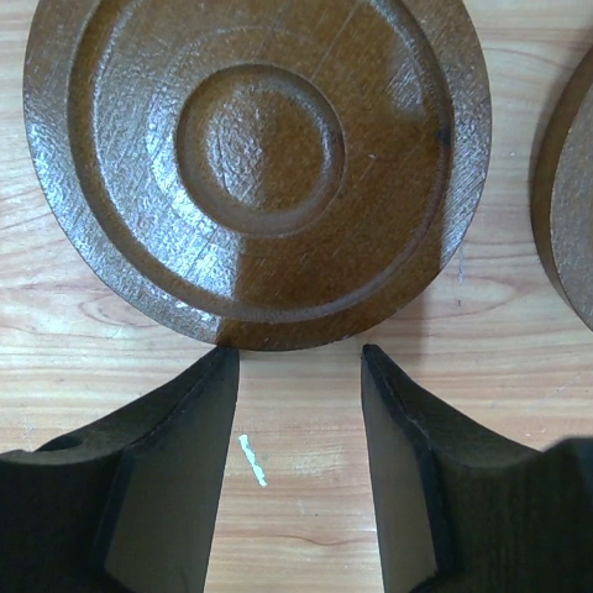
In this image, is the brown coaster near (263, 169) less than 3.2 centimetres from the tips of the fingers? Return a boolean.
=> false
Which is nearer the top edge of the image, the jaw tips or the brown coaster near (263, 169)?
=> the brown coaster near (263, 169)
